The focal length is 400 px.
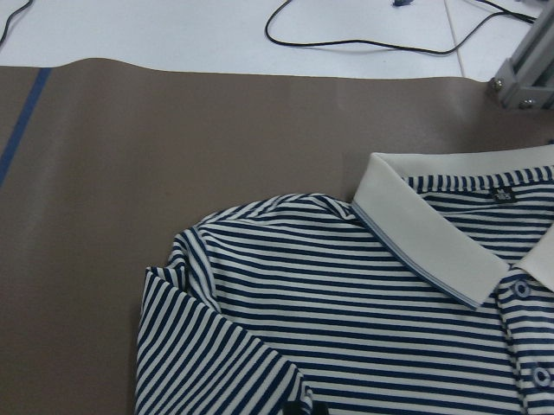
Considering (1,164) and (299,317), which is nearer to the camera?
(299,317)

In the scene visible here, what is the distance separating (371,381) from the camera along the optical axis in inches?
8.66

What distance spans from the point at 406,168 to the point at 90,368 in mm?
228

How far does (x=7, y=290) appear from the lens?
24.4 cm

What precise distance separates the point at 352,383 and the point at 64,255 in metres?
0.19

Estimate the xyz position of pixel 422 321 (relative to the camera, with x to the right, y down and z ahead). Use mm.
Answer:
(85, 65, 236)

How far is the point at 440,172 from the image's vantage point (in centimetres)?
27.3

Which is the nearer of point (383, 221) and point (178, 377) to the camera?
point (178, 377)

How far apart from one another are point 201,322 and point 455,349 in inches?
5.66

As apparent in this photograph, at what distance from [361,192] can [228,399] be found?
14.6 centimetres

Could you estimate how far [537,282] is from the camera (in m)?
0.25

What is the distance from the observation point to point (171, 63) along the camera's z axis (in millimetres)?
484

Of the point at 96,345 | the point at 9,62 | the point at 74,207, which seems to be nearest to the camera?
the point at 96,345

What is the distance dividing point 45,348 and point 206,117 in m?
0.19

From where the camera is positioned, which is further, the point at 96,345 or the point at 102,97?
the point at 102,97

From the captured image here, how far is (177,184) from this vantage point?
0.28 meters

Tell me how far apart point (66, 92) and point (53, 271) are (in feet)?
0.49

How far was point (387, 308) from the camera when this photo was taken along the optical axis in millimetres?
239

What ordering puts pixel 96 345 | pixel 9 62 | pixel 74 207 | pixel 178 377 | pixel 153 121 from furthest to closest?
pixel 9 62, pixel 153 121, pixel 74 207, pixel 96 345, pixel 178 377

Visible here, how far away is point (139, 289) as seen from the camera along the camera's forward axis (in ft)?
0.81

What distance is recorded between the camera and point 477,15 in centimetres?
53.7

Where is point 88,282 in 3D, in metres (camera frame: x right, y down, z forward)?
(-0.116, 0.045, 0.248)

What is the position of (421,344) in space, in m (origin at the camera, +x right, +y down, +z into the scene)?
(0.082, 0.077, 0.230)
